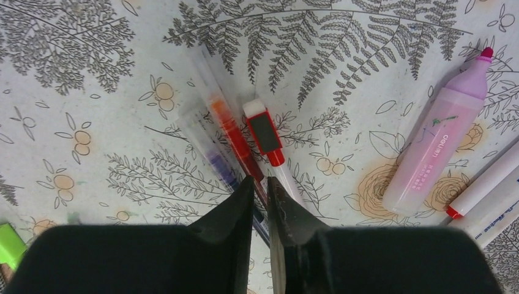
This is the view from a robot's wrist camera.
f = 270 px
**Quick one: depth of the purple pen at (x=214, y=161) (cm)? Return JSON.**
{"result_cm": 16.1}

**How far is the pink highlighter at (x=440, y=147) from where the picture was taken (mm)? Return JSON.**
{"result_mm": 148}

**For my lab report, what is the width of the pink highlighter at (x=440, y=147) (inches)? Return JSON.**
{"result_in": 0.9}

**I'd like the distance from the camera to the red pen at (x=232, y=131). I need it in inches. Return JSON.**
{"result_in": 5.9}

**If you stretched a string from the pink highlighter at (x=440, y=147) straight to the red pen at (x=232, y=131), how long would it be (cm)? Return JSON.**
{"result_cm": 11.8}

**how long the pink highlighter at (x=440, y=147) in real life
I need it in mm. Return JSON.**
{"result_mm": 102}

